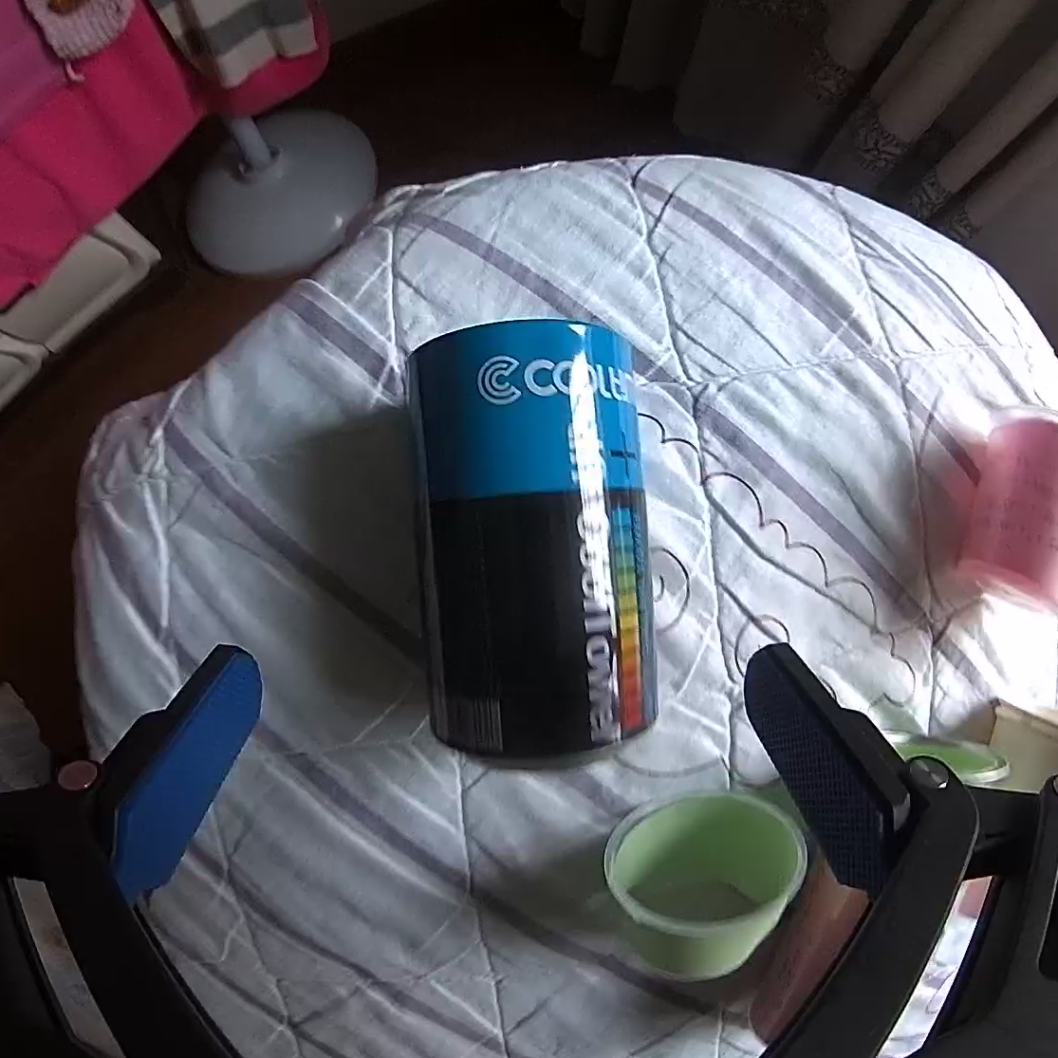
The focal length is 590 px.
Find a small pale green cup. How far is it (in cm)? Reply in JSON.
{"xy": [707, 887], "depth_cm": 15.8}
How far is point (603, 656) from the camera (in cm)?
13.1
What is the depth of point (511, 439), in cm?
13.4
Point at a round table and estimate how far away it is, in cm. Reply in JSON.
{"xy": [844, 304], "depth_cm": 19.8}
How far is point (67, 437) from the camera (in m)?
0.930
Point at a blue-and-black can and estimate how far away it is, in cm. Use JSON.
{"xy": [536, 541], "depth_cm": 13.2}
